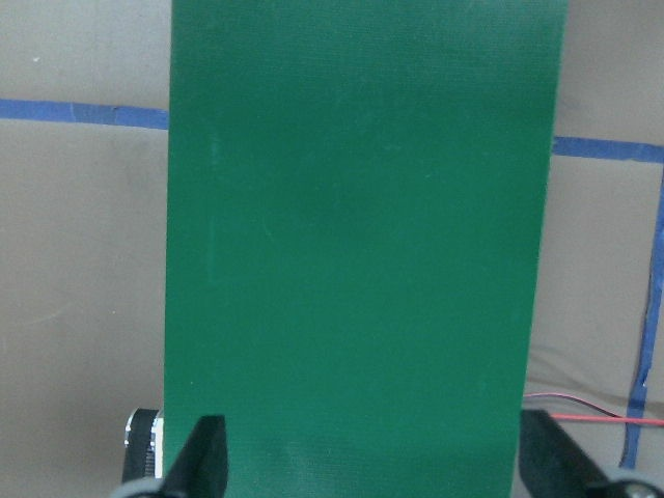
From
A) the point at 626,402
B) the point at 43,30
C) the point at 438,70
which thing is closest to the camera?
the point at 438,70

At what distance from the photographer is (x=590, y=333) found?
0.896ft

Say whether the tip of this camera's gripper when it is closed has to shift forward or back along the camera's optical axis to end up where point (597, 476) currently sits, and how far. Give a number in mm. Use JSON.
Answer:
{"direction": "back", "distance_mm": 51}

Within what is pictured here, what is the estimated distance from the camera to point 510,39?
0.18 meters

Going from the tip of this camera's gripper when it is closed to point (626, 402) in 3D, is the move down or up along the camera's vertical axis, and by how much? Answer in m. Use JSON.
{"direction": "down", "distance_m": 0.031}

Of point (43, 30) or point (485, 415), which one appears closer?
point (485, 415)

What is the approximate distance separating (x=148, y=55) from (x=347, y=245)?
0.16 m

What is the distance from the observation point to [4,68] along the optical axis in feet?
0.83

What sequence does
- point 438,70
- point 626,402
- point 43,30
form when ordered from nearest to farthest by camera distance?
1. point 438,70
2. point 43,30
3. point 626,402

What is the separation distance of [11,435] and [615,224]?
1.191 ft

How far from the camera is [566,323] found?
272mm

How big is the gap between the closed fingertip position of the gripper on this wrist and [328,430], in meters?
0.05

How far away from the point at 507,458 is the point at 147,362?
0.634 feet

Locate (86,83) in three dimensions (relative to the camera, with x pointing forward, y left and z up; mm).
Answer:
(254, 131, 87)

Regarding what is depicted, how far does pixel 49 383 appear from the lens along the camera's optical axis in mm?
274

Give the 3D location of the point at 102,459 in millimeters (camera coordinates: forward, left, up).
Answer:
(280, 135, -122)

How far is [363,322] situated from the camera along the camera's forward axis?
195mm

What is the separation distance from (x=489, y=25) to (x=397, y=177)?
0.07 meters

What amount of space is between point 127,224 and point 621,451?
312 mm

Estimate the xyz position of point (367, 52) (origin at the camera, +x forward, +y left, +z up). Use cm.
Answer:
(18.2, -1.3, 7.4)

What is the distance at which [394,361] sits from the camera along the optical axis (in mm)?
197

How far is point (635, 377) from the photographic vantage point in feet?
0.91

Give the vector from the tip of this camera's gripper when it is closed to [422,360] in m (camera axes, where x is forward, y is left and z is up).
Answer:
(0.037, -0.024, 0.012)

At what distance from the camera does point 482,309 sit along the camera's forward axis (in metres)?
0.19

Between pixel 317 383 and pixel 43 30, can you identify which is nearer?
pixel 317 383

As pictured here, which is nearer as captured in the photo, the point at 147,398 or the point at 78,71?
the point at 78,71

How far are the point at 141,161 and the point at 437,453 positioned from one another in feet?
0.68
